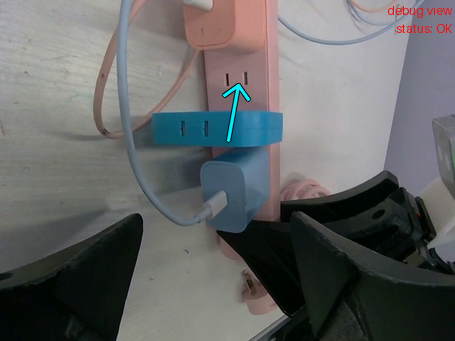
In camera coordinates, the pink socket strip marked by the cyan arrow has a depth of 169 mm.
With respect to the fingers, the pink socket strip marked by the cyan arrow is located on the right.
